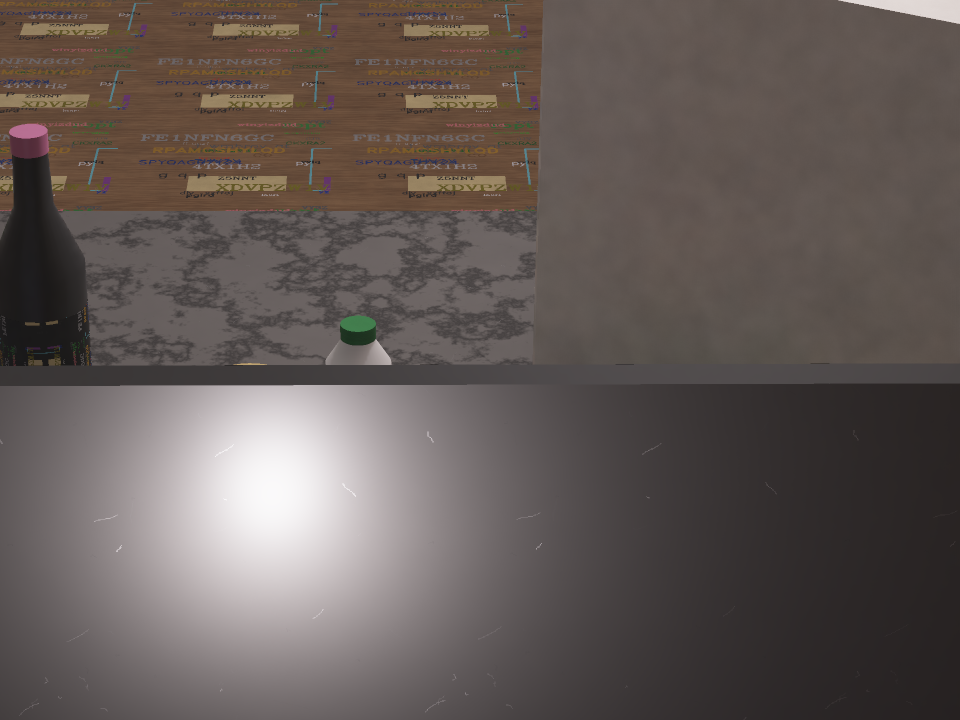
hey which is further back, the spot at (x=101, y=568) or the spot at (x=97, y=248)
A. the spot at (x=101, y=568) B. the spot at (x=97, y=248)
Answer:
B. the spot at (x=97, y=248)
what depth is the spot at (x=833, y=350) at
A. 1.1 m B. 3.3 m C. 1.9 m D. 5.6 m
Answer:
C. 1.9 m
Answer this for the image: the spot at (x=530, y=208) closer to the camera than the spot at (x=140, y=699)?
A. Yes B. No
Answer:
B. No
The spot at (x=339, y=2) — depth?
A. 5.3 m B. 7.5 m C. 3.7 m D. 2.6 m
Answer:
A. 5.3 m
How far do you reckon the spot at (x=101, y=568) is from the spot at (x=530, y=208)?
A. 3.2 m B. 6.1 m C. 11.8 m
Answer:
A. 3.2 m
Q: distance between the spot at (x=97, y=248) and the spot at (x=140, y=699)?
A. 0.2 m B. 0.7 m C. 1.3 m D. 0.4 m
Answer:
C. 1.3 m
